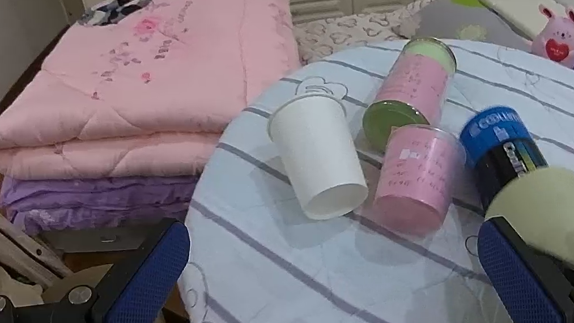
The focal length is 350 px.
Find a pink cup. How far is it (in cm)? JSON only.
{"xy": [419, 181], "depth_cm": 23.8}
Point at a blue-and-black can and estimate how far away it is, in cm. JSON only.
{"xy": [504, 152], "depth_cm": 24.7}
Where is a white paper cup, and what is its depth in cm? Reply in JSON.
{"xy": [319, 158], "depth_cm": 25.8}
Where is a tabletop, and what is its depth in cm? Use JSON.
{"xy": [396, 314], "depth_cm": 20.9}
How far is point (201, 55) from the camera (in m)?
0.846
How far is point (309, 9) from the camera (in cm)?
191.3
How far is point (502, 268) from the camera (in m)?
0.089
